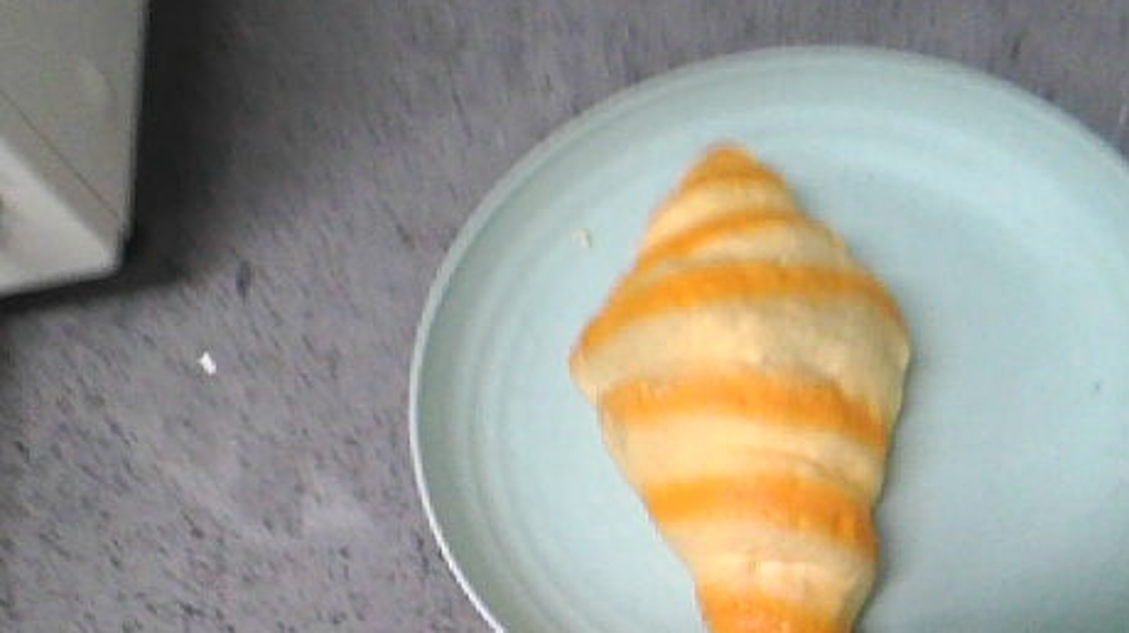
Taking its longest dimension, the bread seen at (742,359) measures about 11.4cm.
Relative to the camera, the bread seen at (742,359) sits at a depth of 28.2cm.
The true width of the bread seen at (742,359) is 7.6cm.
